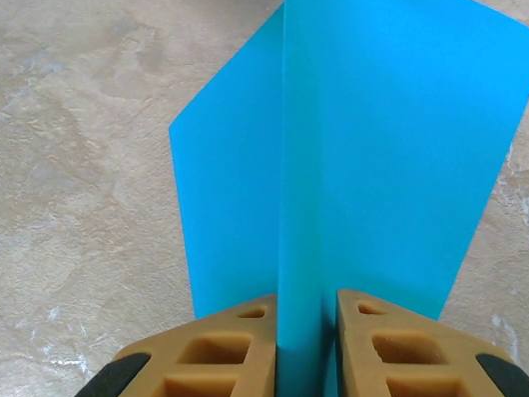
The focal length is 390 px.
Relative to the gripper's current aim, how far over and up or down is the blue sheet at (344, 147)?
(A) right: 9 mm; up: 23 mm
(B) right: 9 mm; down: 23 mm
A
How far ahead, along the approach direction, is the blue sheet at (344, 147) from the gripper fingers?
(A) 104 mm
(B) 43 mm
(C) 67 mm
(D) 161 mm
B
